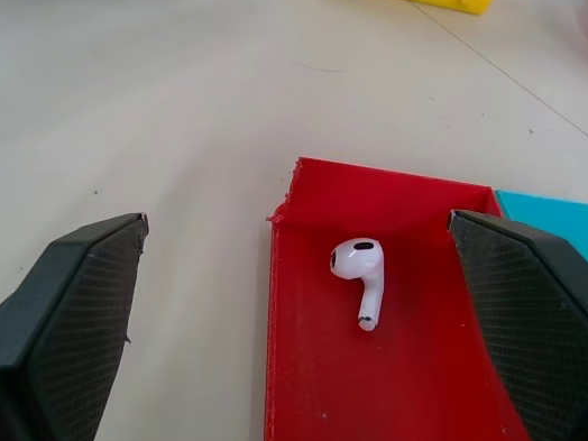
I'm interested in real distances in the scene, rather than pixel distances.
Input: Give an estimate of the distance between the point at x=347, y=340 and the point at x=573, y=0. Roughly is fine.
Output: Roughly 21 inches
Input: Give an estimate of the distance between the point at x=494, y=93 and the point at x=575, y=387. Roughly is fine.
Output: Roughly 11 inches
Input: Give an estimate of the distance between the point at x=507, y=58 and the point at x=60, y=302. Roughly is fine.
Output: Roughly 15 inches
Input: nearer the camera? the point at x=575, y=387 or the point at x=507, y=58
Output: The point at x=575, y=387
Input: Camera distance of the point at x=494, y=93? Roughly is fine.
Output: Roughly 12 inches
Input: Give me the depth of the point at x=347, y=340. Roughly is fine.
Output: Roughly 6 inches
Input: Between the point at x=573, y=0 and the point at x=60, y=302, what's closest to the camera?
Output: The point at x=60, y=302
